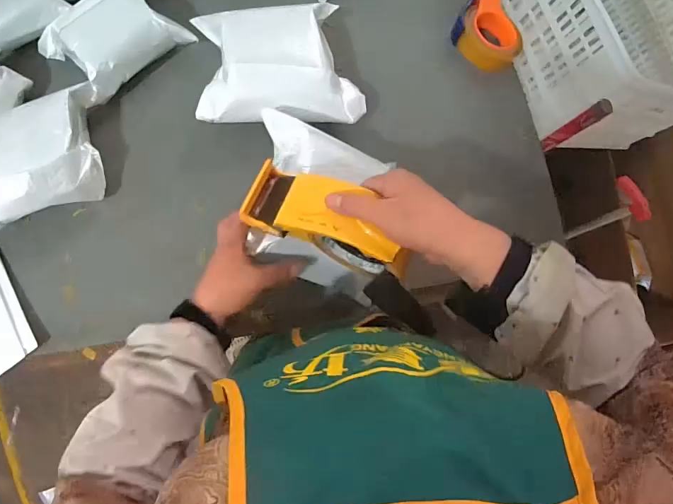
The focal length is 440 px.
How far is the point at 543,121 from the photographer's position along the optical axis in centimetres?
68.1

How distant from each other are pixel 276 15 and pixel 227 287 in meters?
0.39

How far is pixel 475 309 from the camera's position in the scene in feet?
1.38

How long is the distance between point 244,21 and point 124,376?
0.49m

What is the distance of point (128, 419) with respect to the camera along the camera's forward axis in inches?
12.51

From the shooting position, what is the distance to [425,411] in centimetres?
22.6

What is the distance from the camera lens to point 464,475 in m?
0.18

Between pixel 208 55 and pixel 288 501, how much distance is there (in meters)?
0.62

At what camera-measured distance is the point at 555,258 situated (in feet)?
1.06

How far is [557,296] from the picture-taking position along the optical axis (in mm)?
305

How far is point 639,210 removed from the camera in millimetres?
664

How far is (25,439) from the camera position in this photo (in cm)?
105.1

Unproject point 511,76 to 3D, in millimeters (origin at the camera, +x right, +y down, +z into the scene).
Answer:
(314, -310, 675)

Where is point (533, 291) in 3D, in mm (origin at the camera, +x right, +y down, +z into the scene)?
(153, 26, 311)

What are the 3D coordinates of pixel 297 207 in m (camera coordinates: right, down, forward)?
(-0.036, -0.043, 0.416)

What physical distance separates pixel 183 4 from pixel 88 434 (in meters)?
0.67

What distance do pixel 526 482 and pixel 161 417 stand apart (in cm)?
29.4
